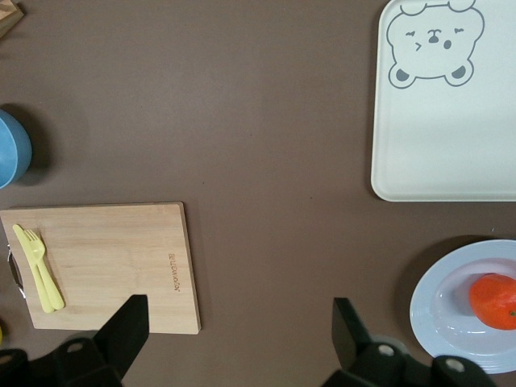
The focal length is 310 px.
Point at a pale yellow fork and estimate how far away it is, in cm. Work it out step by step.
Pixel: (36, 245)
Edges: (31, 231), (60, 309)
Span in pixels = √((60 − 31)² + (309 − 231)²) = 83 px
Physical span ≈ 15.2 cm
Depth = focal length × physical span ÷ span in pixels = 310 × 15.2 ÷ 83 = 56.8 cm
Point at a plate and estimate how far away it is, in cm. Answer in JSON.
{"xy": [447, 326], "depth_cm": 47.9}
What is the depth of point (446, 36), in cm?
39.5
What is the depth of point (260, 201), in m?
0.484
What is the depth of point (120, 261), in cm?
53.0
